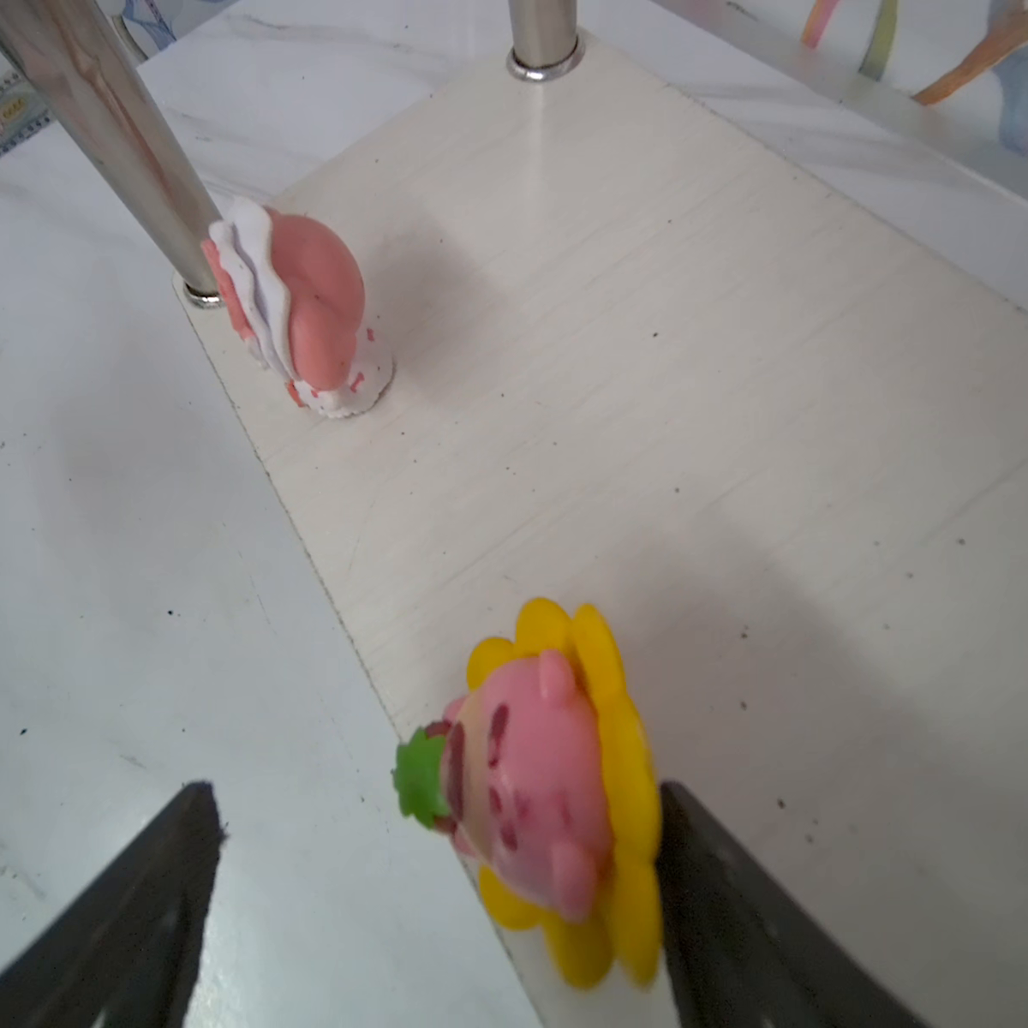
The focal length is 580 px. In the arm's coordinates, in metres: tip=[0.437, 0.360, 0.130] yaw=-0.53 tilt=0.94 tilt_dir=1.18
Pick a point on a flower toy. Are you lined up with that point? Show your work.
Flower toy: at (552, 782)
Spot straight below the gripper: (441, 819)
Gap right in the picture ≈ 0.020 m
Gap up in the picture ≈ 0.006 m
Picture right, in the arm's axes = (cos(yaw), sin(yaw)) = (cos(-0.53), sin(-0.53)) = (0.863, -0.506)
Picture up, in the arm's axes = (-sin(yaw), cos(yaw)) = (0.506, 0.863)
Move = gap right · picture right + gap up · picture up = 0.020 · (0.863, -0.506) + 0.006 · (0.506, 0.863) = (0.020, -0.005) m
New position = tip + move = (0.437, 0.360) + (0.020, -0.005) = (0.457, 0.355) m
Distance to move = √(0.020² + (-0.005)²) = 0.021 m
Lined up (within 0.02 m)? 0.021 ≥ 0.02, so no
